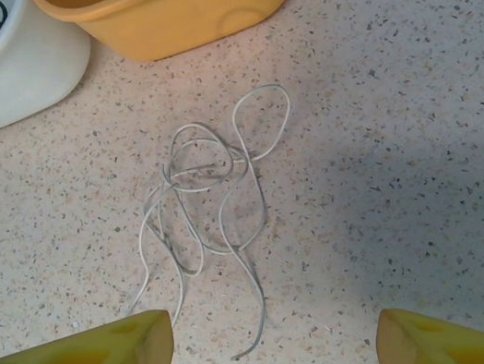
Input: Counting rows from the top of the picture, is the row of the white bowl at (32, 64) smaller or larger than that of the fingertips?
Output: The row number is smaller for the white bowl at (32, 64).
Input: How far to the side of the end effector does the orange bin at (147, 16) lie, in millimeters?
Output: About 69 millimeters left.
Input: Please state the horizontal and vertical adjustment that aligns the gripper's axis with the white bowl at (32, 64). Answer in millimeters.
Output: The gripper should go 148 millimeters left and 47 millimeters up.
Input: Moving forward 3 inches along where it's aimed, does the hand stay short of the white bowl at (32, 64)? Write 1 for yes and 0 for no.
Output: 1
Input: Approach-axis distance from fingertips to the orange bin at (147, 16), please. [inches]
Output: 6.0 inches or so.
